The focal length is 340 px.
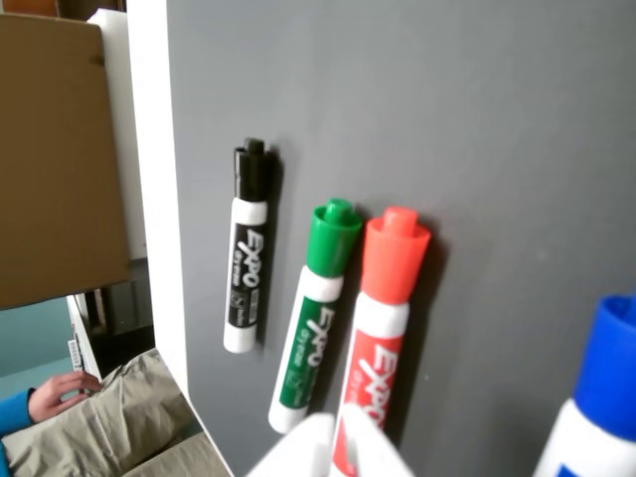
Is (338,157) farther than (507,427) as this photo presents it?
Yes

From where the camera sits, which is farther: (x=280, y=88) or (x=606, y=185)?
(x=280, y=88)

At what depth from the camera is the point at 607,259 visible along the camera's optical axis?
67 millimetres

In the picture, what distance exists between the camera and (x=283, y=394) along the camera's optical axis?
14.9 centimetres

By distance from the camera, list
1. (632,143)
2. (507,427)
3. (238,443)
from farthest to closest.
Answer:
(238,443), (507,427), (632,143)

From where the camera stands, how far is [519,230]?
79 millimetres

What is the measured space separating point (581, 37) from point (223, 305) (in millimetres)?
223

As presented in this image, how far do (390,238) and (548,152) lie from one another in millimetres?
38

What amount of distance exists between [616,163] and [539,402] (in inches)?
2.23

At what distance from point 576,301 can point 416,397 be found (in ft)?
0.197

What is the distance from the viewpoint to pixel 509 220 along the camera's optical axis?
0.265 ft

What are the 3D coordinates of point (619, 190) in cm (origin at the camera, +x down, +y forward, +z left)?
(-1.0, 6.4, -5.6)

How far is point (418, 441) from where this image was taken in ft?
0.382

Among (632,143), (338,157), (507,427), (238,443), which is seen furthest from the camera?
(238,443)

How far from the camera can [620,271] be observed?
6.6 centimetres

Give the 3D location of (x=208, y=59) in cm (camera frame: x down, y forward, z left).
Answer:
(-9.9, 18.6, 5.8)

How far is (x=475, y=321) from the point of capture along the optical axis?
0.092 m

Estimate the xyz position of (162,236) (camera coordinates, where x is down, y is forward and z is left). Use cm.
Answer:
(-0.7, 32.8, 14.6)

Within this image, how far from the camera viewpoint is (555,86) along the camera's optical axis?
0.226 feet

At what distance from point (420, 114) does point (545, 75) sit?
1.18 inches

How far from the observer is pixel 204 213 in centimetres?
23.3

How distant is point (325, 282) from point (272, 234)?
0.057 meters
